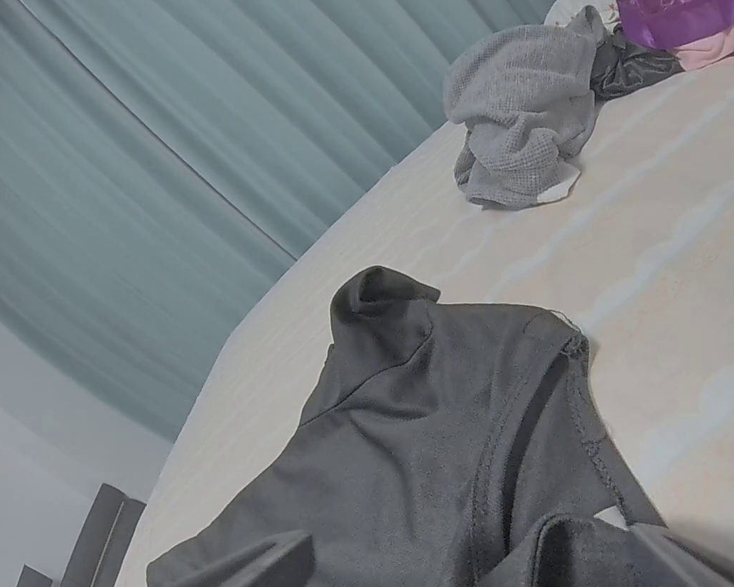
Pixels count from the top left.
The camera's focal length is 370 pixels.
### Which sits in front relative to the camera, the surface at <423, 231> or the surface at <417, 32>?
The surface at <423, 231> is the nearer one.

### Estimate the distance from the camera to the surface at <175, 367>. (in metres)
The depth is 2.01 metres.

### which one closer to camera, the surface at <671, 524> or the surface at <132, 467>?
The surface at <671, 524>.

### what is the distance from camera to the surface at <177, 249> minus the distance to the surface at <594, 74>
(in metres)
Roughly 1.36 metres.

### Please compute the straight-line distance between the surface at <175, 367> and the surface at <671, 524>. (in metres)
Estimated: 2.30 metres.

